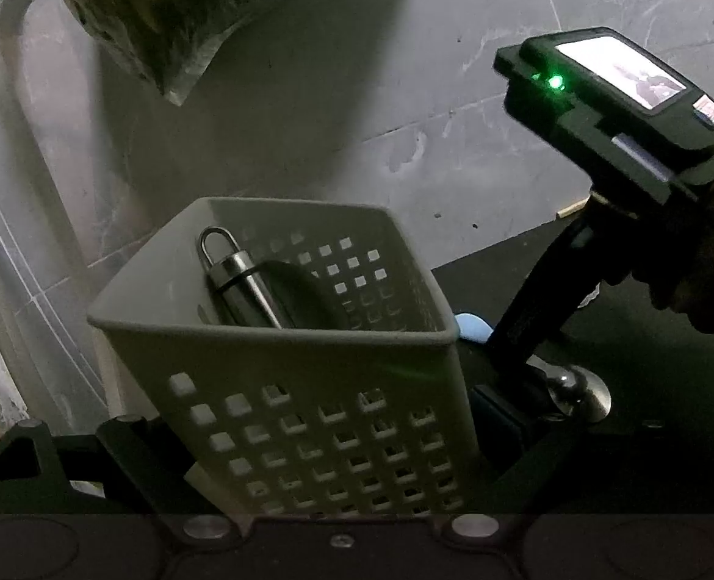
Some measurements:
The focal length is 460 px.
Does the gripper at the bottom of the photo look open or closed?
It looks open, with its black arms spread apart on either side.
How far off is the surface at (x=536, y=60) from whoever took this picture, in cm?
Around 13.6 centimeters
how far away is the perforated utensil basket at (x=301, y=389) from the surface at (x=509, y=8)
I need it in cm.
Around 42.5 centimeters
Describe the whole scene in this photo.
The view looks down at a light plastic basket with square holes, which has a metal-handled tool inside it. To the right there is a dark handheld device with a lit screen and a green light, with a shiny metal utensil lying on the dark surface below it. Grey tiled surfaces fill the background, and black gripper parts show along the bottom edge.
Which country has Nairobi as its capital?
Kenya
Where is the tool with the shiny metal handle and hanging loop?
It is in the plastic basket with the square holes.
